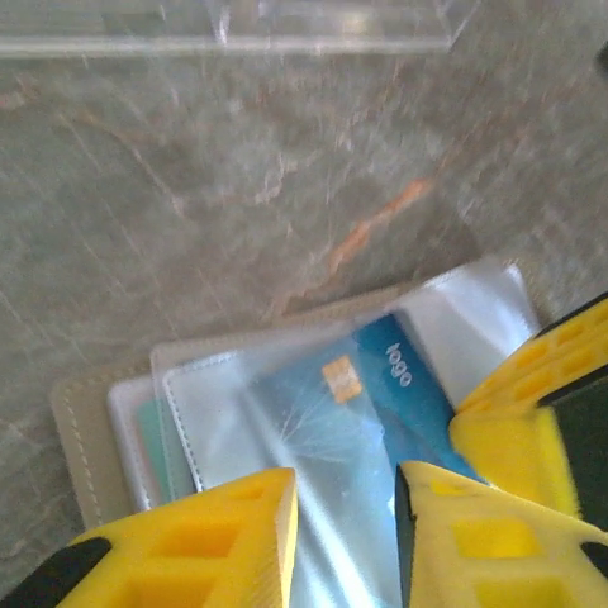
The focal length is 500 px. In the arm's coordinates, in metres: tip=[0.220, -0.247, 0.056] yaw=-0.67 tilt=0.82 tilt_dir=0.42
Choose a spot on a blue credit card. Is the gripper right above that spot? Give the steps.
Blue credit card: at (364, 386)
Spot straight below the gripper: (267, 473)
Gap right in the picture ≈ 0.023 m
Gap up in the picture ≈ 0.023 m
Picture right, in the arm's axes = (cos(yaw), sin(yaw)) = (cos(-0.67), sin(-0.67)) = (0.784, -0.621)
Picture up, in the arm's axes = (-sin(yaw), cos(yaw)) = (0.621, 0.784)
Move = gap right · picture right + gap up · picture up = 0.023 · (0.784, -0.621) + 0.023 · (0.621, 0.784) = (0.032, 0.004) m
Goal = tip + move = (0.220, -0.247) + (0.032, 0.004) = (0.252, -0.243) m
Distance to move = √(0.032² + 0.004²) = 0.032 m
Lined up (within 0.02 m)? 0.032 ≥ 0.02, so no
